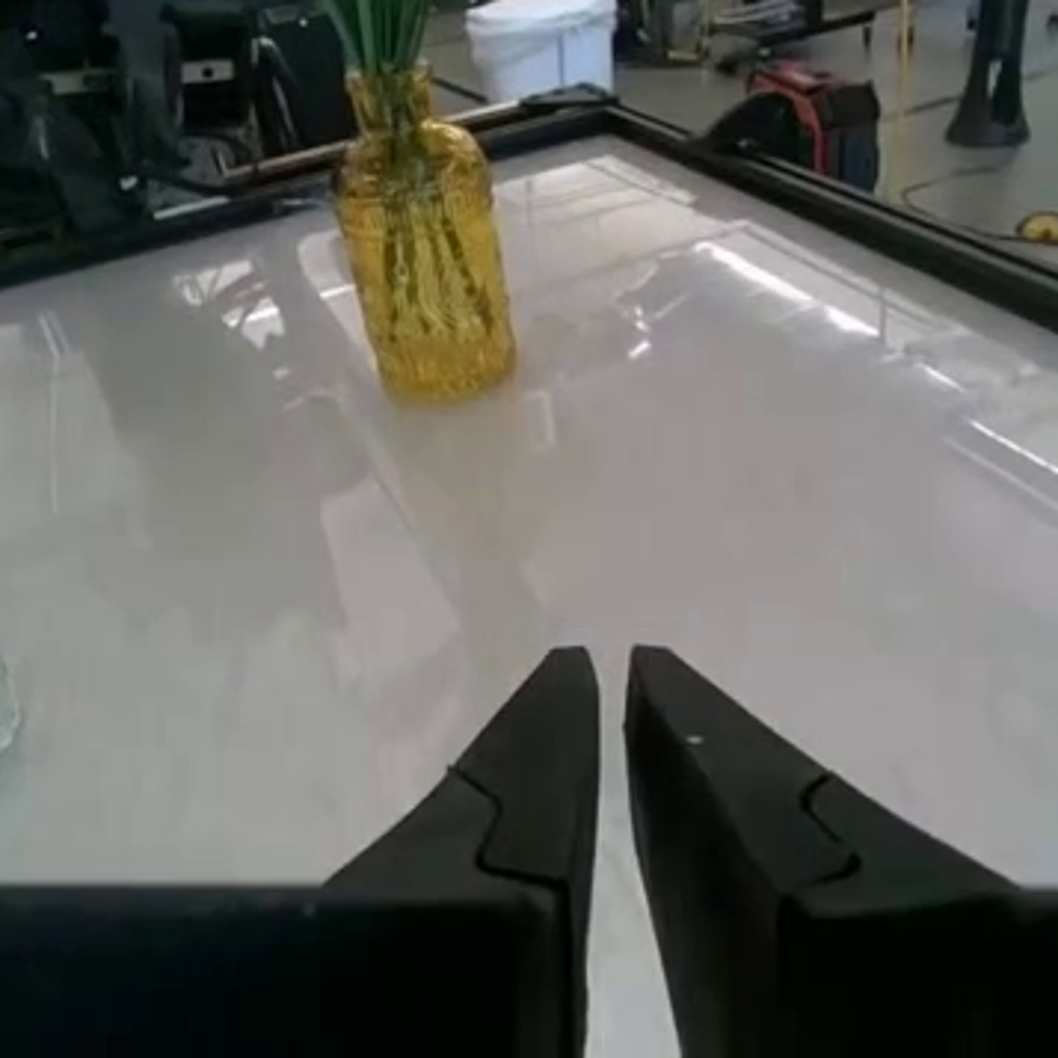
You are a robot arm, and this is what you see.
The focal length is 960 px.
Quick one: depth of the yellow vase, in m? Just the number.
0.372
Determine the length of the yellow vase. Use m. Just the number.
0.126
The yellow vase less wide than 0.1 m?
Yep.
